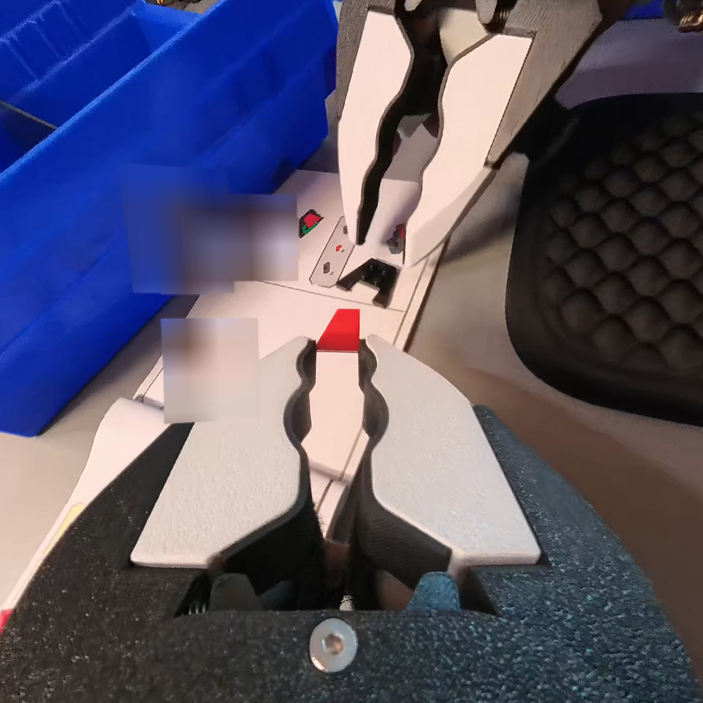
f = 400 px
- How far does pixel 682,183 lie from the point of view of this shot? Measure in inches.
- Maybe 7.7 in.
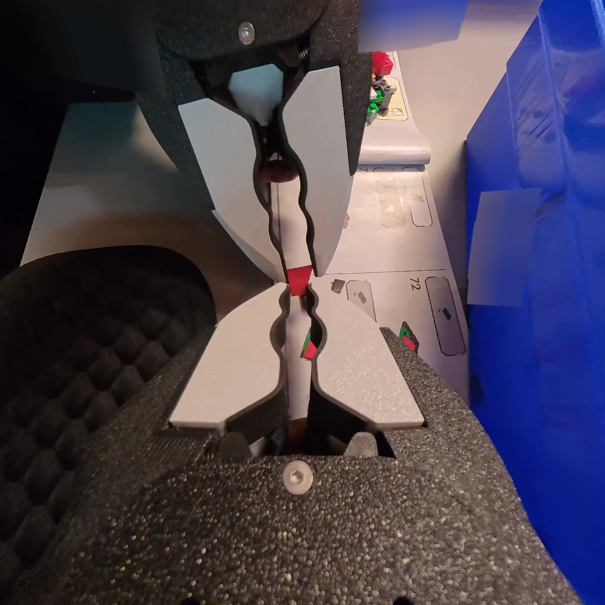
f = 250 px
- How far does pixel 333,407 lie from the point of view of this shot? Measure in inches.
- Maybe 2.7 in.
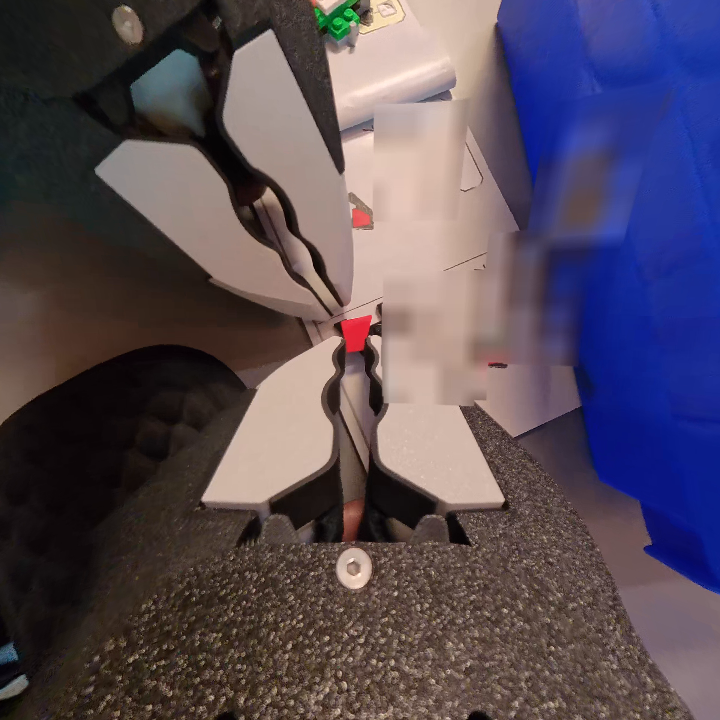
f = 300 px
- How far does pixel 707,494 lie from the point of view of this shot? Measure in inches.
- Maybe 3.8 in.
